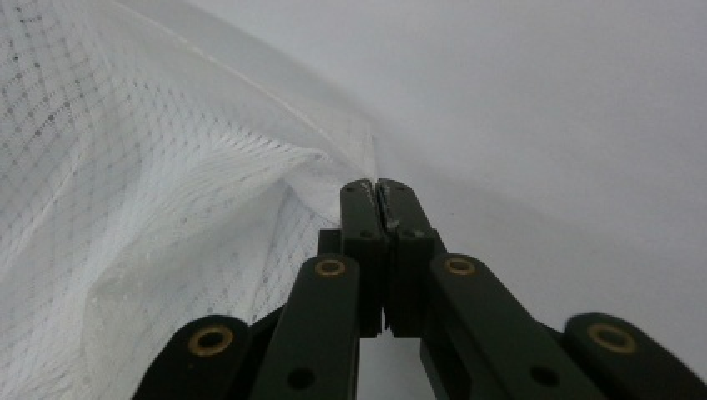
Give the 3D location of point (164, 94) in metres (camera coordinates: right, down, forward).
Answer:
(-0.091, -0.051, 0.175)

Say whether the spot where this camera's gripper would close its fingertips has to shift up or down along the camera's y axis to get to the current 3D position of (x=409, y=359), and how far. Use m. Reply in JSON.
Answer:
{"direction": "down", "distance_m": 0.041}

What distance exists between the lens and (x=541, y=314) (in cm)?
10.5

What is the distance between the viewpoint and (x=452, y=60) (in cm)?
14.4

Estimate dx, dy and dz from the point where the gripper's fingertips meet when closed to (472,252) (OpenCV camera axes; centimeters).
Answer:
(3.0, 1.1, 0.5)

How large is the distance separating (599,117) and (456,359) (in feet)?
0.325

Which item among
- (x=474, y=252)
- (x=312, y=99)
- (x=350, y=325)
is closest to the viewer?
(x=350, y=325)

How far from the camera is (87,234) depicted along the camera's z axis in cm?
15.9

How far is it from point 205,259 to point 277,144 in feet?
0.167

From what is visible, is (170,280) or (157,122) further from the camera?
(157,122)

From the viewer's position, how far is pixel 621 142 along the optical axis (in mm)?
115

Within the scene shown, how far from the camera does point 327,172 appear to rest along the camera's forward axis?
12.8cm

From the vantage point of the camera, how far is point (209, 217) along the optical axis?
129 mm

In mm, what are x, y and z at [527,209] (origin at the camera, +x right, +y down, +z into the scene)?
(56, 3, 117)

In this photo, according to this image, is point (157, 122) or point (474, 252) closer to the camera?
point (474, 252)

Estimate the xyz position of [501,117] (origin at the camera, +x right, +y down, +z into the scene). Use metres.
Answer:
(0.053, -0.029, 0.130)

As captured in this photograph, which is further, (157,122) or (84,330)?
(157,122)

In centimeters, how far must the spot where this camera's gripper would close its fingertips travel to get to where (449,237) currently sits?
2.6

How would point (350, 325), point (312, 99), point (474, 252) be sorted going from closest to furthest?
point (350, 325), point (474, 252), point (312, 99)

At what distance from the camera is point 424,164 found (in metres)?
0.132

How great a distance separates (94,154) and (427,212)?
161mm

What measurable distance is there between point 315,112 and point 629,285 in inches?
4.76

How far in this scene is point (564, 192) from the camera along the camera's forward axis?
11.5 cm

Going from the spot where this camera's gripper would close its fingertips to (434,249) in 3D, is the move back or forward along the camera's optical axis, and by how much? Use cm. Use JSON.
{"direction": "back", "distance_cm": 3.5}

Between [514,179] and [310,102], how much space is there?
0.087 meters

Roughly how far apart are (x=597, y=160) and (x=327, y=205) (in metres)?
0.088

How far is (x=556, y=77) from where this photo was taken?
12.9cm
